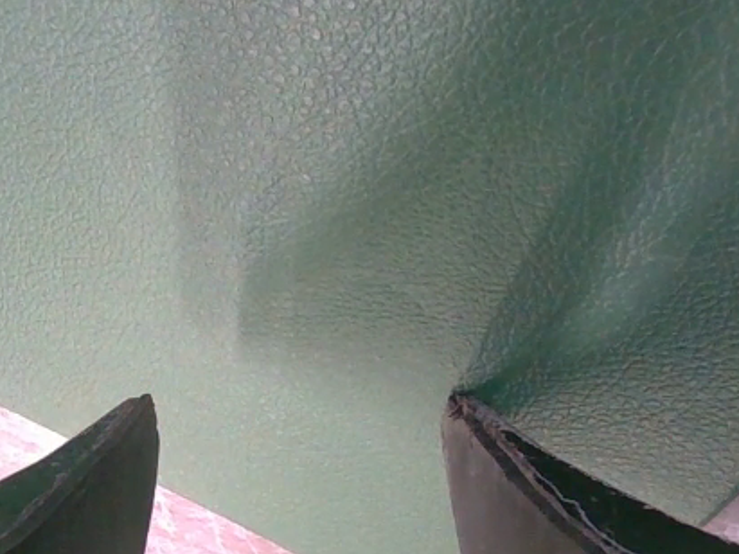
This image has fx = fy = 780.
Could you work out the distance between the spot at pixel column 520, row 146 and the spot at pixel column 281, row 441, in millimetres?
Approx. 95 millimetres.
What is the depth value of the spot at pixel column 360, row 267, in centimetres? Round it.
Approx. 14 centimetres.
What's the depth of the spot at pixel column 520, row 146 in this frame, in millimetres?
Approx. 118 millimetres.
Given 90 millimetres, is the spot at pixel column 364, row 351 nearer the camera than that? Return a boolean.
False
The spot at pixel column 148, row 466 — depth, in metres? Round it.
Approx. 0.13 metres.
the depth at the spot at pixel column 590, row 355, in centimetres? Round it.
Approx. 13 centimetres.
